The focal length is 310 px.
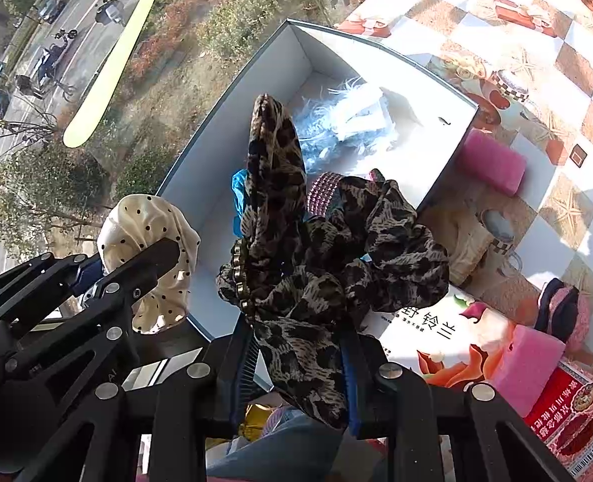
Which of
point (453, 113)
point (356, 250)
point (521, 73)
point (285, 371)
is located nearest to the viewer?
point (285, 371)

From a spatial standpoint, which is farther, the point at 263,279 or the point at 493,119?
the point at 493,119

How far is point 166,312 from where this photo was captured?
18.5cm

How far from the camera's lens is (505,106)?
260 mm

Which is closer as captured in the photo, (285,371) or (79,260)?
(285,371)

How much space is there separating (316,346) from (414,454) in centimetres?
4.9

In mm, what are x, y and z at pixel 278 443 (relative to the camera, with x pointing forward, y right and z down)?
(374, -26, 292)

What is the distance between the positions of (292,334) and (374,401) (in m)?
0.034

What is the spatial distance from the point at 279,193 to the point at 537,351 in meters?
0.223

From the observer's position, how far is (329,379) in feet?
0.278

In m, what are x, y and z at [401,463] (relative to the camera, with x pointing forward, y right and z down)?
(0.047, 0.021, 0.044)

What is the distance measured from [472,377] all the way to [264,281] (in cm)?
20.7

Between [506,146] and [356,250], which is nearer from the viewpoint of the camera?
[356,250]

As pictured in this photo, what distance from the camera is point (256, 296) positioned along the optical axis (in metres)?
0.102

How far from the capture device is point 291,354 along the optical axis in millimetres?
90

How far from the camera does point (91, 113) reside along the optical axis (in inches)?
10.68

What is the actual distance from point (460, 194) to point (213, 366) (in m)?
0.283

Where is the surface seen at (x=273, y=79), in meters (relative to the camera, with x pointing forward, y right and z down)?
(0.297, -0.024, -0.172)

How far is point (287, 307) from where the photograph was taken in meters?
0.100

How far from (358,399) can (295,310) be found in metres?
0.036

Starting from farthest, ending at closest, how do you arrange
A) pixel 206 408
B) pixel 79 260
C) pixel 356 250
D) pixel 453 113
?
pixel 453 113
pixel 79 260
pixel 356 250
pixel 206 408

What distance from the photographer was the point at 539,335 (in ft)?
0.562

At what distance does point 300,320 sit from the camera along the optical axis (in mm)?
97
